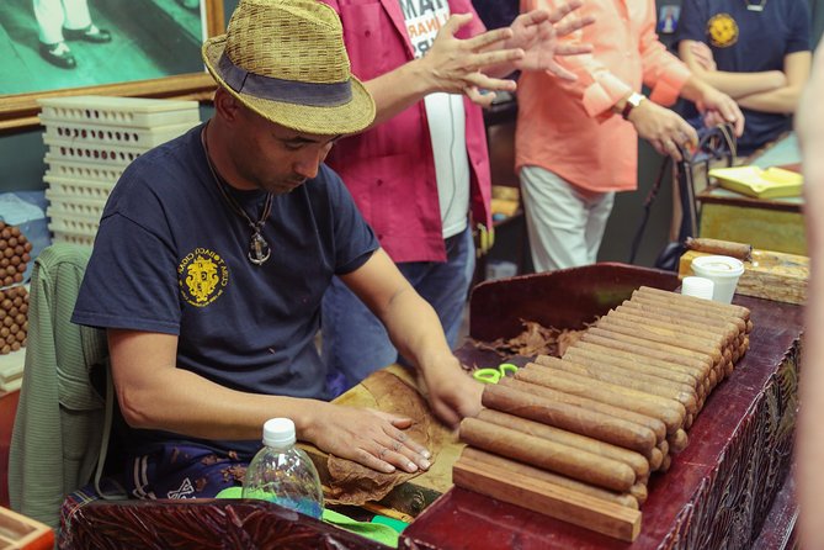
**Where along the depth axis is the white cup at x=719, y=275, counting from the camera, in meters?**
2.17

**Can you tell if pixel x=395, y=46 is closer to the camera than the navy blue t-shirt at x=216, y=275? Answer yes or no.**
no

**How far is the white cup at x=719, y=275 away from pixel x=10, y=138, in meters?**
1.53

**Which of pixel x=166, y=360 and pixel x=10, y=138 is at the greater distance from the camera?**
pixel x=10, y=138

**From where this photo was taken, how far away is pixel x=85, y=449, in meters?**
2.07

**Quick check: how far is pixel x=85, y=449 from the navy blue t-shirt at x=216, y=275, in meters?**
0.35

